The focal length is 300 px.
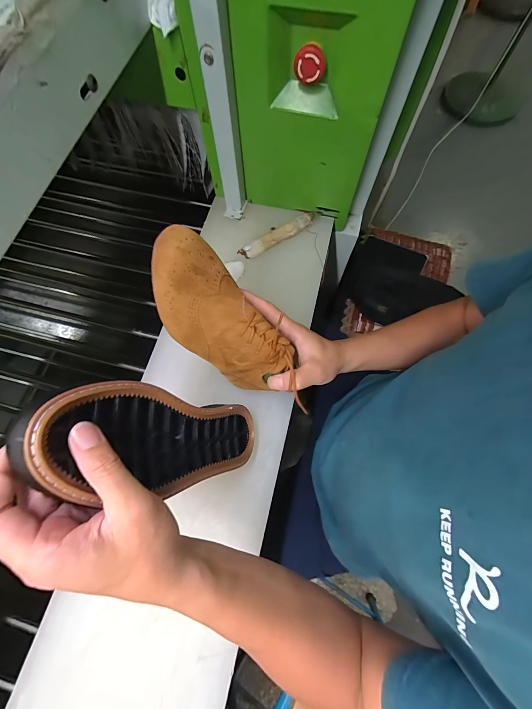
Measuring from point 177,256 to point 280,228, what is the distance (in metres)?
0.33

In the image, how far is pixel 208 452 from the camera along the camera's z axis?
333 millimetres

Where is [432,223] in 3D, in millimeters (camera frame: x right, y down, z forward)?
(776, -608, 1376)

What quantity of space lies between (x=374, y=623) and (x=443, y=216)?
1.56 meters

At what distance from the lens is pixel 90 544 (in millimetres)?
187

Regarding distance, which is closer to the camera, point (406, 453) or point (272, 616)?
point (272, 616)

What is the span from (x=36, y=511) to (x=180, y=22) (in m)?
0.52

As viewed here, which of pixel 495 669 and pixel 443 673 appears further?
pixel 443 673

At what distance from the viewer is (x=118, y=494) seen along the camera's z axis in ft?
0.65

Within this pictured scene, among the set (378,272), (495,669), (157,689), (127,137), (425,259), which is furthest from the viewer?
(425,259)

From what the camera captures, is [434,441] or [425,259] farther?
[425,259]

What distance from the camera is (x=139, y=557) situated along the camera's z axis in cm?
19.7

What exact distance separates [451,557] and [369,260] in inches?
25.84

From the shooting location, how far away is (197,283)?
0.28 meters

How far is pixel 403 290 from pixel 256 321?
494 mm

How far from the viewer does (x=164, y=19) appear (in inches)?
13.52

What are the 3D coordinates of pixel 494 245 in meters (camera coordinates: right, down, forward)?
(1.121, -0.534, 1.450)

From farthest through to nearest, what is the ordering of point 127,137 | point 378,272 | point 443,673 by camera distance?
1. point 378,272
2. point 127,137
3. point 443,673

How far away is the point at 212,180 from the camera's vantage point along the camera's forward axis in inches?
21.59

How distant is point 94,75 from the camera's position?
11.58 inches

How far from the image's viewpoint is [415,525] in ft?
0.89

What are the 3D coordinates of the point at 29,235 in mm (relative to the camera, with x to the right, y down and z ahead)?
(-405, -204, 508)

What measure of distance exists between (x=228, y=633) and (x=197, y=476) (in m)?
0.13
